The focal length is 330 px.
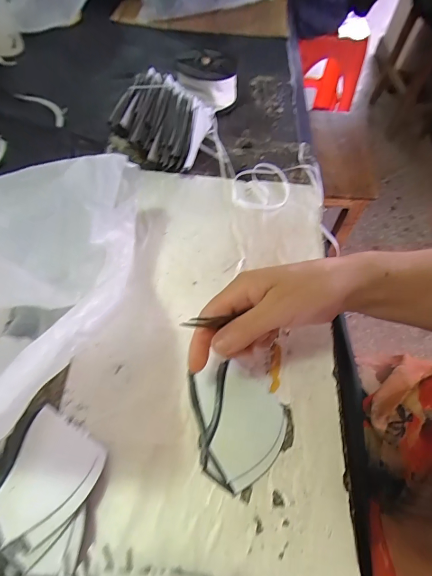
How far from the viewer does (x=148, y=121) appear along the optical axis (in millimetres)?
427

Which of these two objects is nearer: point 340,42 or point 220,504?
point 220,504

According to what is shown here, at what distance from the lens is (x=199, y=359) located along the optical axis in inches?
10.61

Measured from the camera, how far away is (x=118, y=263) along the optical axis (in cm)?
30.3

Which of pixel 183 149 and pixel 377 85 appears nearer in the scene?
pixel 183 149

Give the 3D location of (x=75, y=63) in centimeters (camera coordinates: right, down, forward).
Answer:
(-24.8, -39.7, 60.7)

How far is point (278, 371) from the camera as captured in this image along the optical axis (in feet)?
1.050

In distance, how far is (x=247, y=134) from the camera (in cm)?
50.9

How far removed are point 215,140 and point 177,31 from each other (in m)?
0.411

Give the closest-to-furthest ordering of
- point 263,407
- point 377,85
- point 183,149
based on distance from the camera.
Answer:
point 263,407 < point 183,149 < point 377,85

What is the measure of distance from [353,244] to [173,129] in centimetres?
113.4

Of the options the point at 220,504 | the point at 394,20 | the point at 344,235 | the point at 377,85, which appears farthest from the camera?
the point at 394,20

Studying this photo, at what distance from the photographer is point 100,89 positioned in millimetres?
627

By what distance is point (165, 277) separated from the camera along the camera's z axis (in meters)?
0.371

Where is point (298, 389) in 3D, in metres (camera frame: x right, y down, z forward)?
(0.078, 0.096, 0.312)

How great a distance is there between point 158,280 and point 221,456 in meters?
0.188

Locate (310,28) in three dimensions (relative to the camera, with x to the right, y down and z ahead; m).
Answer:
(0.349, -0.951, 1.227)

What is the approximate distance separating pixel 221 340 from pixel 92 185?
175mm

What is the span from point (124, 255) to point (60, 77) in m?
0.485

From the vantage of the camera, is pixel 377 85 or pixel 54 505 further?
pixel 377 85

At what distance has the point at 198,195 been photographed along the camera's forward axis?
0.433m

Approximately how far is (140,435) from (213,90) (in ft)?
1.559

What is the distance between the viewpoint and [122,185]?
0.353 metres
